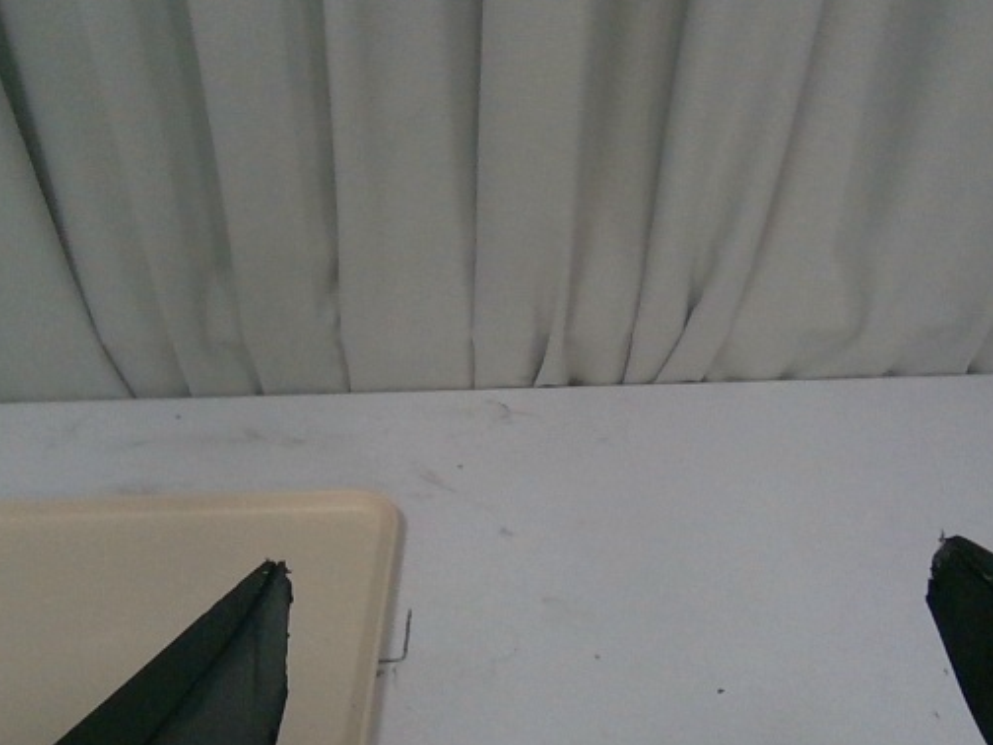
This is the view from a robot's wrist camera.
1. Along the gripper's pointing direction, how far is the fingertip plane from the plate at 119,635 (inches)? Format: JSON
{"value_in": 8.9}
2. What's the horizontal offset of the plate at 119,635 from the tool tip in this view (inches)? Format: JSON Use signs: + is right.
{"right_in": -8.9}
